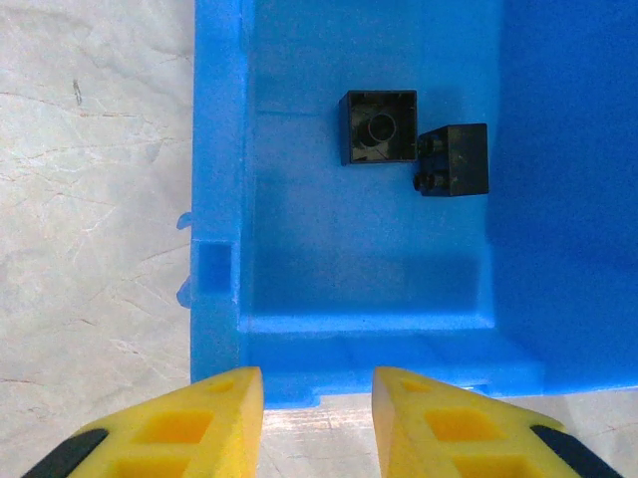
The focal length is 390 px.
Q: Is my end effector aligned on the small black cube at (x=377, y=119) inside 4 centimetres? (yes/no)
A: no
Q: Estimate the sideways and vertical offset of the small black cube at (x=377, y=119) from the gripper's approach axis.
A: 28 millimetres to the right; 44 millimetres up
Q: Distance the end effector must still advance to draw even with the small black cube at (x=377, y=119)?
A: about 113 millimetres
